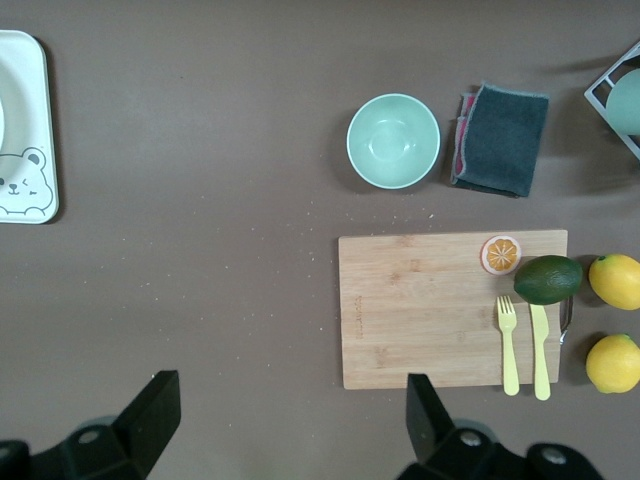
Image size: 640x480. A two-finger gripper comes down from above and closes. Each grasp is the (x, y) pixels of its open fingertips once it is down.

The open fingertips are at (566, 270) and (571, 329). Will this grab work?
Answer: No

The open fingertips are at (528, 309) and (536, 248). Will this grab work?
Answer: Yes

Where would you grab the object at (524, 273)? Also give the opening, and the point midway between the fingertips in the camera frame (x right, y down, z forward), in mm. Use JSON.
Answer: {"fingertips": [[526, 306], [561, 249]], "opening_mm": 90, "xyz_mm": [305, 51, 529]}

